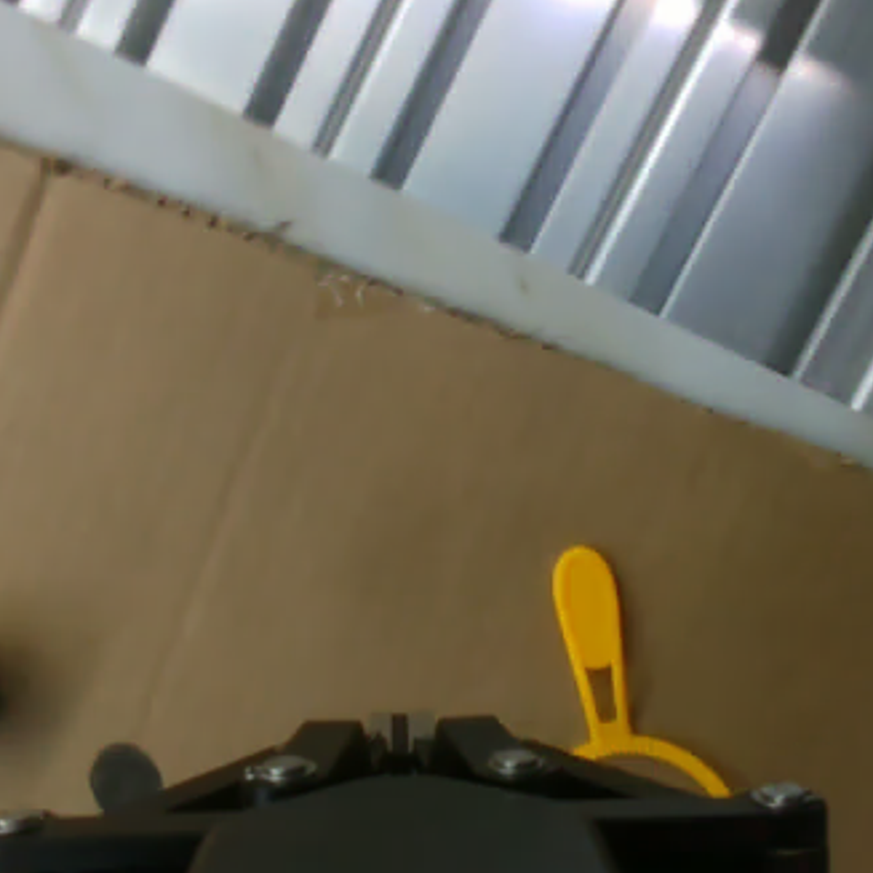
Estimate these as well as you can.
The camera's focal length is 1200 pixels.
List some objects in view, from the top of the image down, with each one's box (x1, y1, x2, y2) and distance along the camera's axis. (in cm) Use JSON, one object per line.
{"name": "yellow plastic tool", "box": [553, 547, 729, 798], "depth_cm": 32.6}
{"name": "dark round object", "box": [88, 742, 163, 814], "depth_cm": 34.0}

